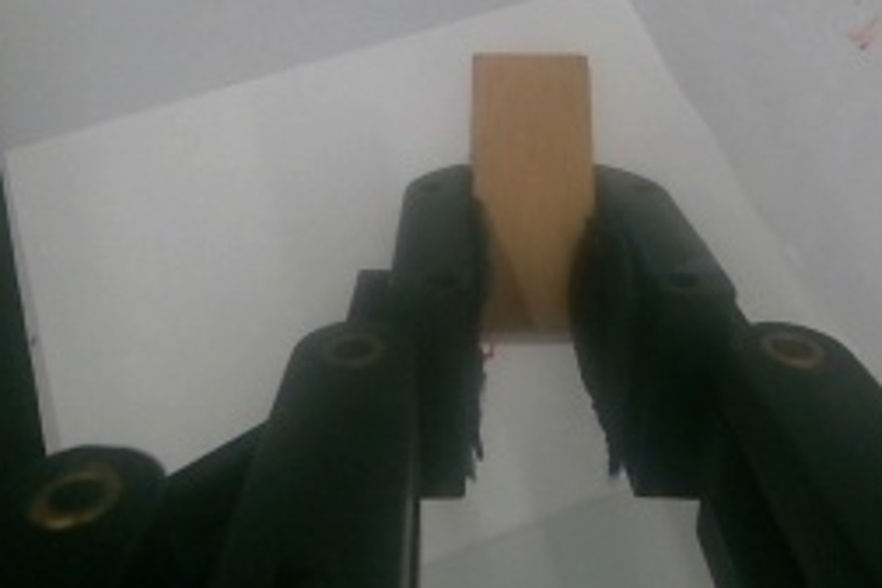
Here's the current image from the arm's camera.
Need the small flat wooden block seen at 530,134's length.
Around 1.4 in, longest side.
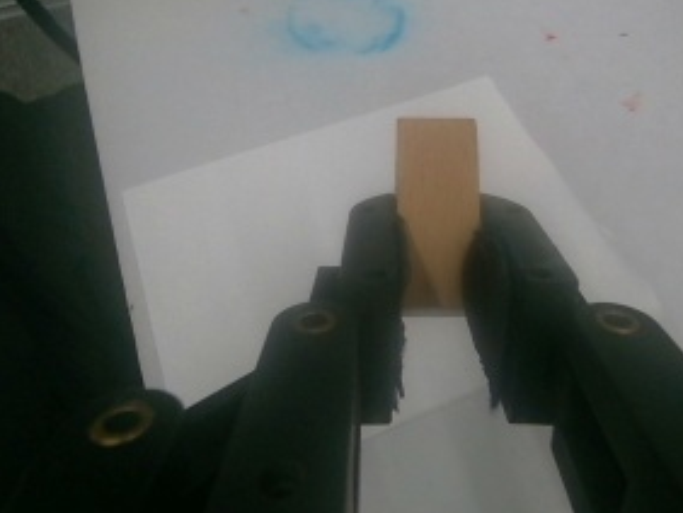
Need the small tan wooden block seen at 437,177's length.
Around 1.4 in, longest side.
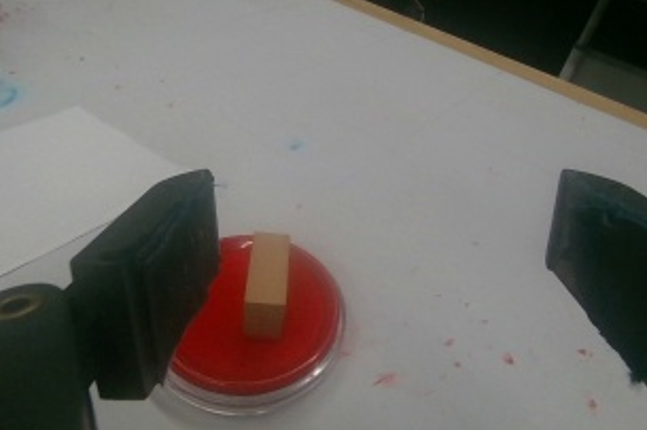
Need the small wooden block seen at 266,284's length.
Around 1.6 in, longest side.
